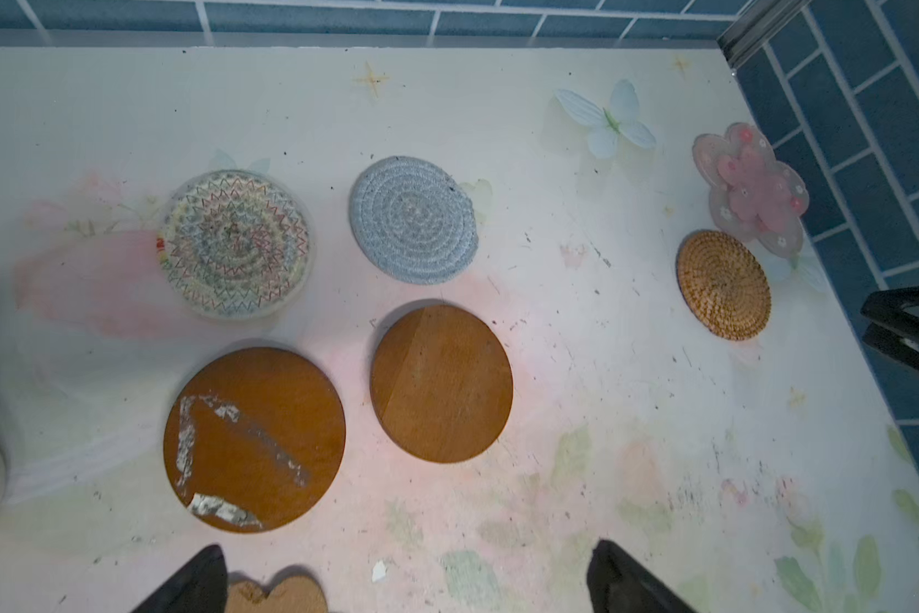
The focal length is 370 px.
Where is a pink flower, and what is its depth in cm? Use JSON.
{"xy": [749, 189], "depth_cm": 41.2}
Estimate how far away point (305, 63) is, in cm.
31.6
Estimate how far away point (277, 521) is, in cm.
22.8
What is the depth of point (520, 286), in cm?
31.7
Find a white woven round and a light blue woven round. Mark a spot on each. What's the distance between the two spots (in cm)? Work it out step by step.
White woven round: at (234, 244), depth ≈ 26.6 cm
Light blue woven round: at (413, 219), depth ≈ 30.3 cm
Gap in the image plane ≈ 13.2 cm
Depth gap = 30.3 − 26.6 = 3.7 cm
Total distance = √(gap in the image plane² + depth gap²) = √(13.2² + 3.7²) = 13.7 cm
